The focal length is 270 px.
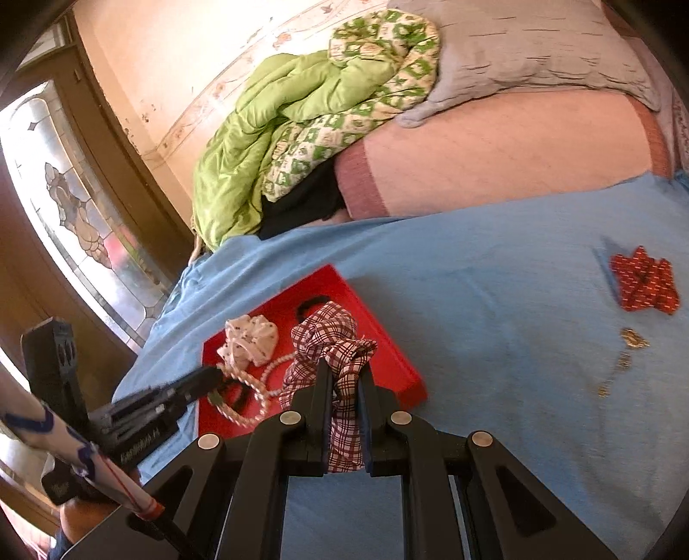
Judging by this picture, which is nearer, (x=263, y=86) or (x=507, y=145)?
(x=507, y=145)

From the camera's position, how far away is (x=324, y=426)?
0.076 metres

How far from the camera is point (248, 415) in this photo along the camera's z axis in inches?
10.84

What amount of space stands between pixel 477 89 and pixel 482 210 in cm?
22.7

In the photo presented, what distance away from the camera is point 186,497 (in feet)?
0.139

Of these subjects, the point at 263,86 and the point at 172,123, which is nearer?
the point at 263,86

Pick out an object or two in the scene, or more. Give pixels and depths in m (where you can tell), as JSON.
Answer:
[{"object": "gold pendant chain", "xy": [622, 359]}, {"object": "red dotted scrunchie", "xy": [644, 284]}, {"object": "red plaid scrunchie", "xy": [333, 344], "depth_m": 0.127}]

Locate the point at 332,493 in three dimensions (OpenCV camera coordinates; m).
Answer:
(-0.006, 0.163, 0.177)

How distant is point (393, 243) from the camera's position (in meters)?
0.420

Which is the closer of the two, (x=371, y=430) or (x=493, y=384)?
(x=371, y=430)

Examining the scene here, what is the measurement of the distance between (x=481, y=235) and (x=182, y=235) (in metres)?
1.191

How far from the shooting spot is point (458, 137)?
368mm

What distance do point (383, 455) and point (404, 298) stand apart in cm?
26.1

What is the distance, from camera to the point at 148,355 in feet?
1.569

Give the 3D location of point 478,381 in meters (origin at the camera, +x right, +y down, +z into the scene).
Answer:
(0.119, 0.072, 0.197)

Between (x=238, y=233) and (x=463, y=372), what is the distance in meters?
0.616

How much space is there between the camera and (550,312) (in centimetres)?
19.9

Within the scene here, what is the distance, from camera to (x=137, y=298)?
2.826 feet
